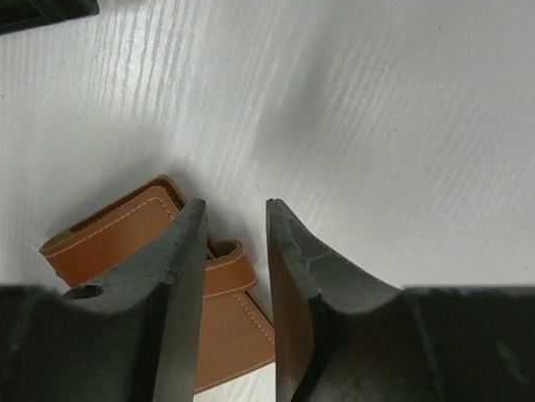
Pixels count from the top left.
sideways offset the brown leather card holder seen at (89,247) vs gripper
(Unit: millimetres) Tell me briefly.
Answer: Maybe 64 millimeters left.
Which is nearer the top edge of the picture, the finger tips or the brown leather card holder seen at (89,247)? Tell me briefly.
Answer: The finger tips are closer to the top edge than the brown leather card holder seen at (89,247).
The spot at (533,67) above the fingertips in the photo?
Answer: Yes.
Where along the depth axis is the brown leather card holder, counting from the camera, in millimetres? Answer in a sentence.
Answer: The brown leather card holder sits about 195 millimeters away.
